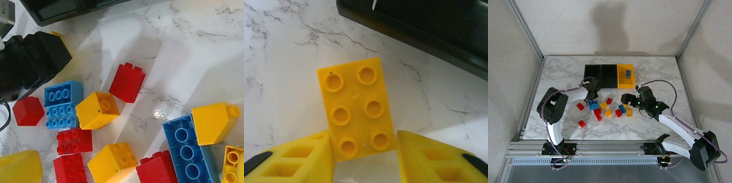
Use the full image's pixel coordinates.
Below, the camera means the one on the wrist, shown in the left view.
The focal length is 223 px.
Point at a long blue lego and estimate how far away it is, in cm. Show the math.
Pixel: (189, 152)
Edge pixels: (172, 159), (209, 149)
Span in the image = √((209 - 172)² + (159 - 149)²) = 38 px
Actual span ≈ 3.5 cm
Distance = focal length · actual span / span in the image = 223 · 3.5 / 38 = 20.5 cm
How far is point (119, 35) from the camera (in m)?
0.300
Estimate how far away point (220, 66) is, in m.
0.216
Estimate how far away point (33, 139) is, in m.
0.373
